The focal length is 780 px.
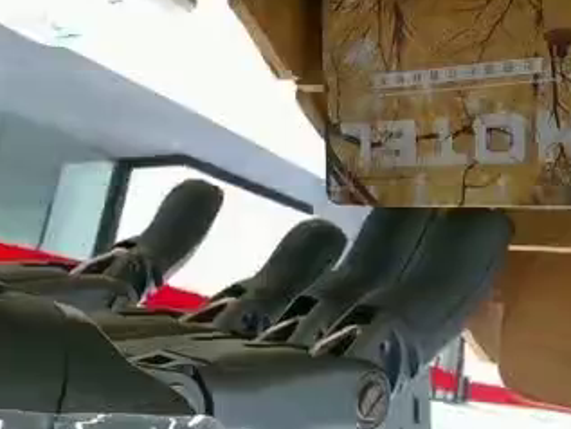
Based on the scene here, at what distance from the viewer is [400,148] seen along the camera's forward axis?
14.1 cm

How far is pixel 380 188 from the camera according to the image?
0.470 feet

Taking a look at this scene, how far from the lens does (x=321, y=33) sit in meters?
0.156

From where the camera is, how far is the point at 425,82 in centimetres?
13.6

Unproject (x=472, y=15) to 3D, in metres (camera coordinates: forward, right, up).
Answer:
(0.130, 0.032, 0.034)

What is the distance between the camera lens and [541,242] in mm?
166

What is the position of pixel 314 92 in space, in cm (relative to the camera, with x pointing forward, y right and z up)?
(15.8, 0.6, 2.5)

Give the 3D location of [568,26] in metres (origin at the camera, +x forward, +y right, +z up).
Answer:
(0.119, 0.045, 0.030)

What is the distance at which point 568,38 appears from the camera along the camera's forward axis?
120 millimetres

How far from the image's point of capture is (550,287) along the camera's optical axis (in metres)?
0.216

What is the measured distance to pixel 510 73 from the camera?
0.126 meters

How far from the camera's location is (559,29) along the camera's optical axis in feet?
0.395
